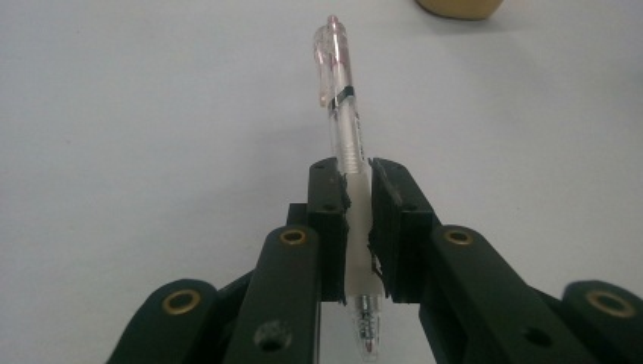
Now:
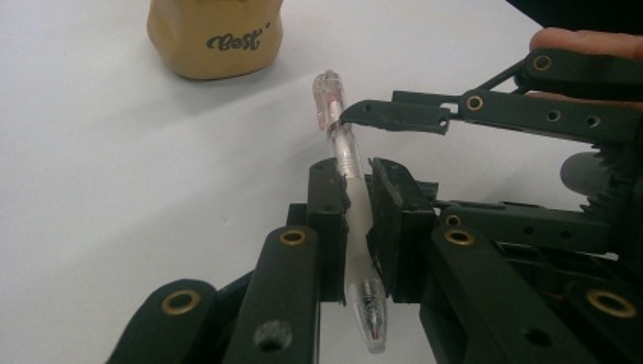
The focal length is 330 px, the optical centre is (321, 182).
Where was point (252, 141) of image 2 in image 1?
[481, 60]
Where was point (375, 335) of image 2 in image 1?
moved
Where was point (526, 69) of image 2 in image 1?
moved
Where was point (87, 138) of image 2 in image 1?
[376, 32]
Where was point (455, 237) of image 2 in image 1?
on the gripper
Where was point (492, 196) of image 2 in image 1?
out of view
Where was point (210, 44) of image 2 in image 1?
out of view
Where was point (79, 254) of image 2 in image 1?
[383, 87]
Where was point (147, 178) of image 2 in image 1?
[416, 61]
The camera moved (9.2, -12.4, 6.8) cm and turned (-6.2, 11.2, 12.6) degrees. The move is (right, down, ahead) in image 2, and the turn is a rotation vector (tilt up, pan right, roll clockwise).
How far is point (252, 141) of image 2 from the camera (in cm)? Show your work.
In image 1: (481, 60)
Lens distortion: small
Without the rotation = (481, 60) rotated by (6.2, -11.2, -12.6) degrees = (381, 2)
Shift in y = 2 - 141 = -139 px
Pixels from centre = 2 - 182 = -180 px
Depth = (focal length * move down - pixels from centre * move ahead) / shift = (330 * (-12.4) - (-180) * 6.8) / (-139) = (-4092 - (-1224)) / (-139) = -2868 / (-139) = 20.6 cm
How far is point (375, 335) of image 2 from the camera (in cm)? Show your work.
In image 1: it moved, so can't triangulate
Depth by eye ≈ 8.0 cm
